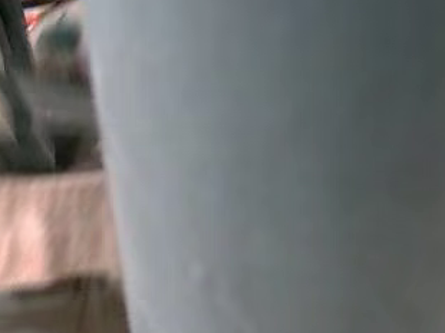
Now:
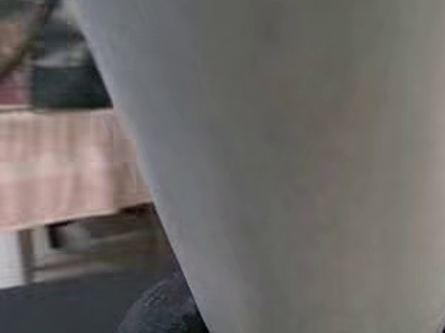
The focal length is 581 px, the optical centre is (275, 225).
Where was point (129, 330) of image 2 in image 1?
on the gripper
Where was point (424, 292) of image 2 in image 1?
out of view
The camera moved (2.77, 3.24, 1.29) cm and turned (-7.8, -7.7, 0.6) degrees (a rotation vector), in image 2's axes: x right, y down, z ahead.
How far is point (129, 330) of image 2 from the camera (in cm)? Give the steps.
Same point in image 1: it moves with the camera, so can't triangulate
Depth ≈ 7.4 cm
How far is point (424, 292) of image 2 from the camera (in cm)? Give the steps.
Same point in image 1: out of view, so can't triangulate
Depth ≈ 6.1 cm
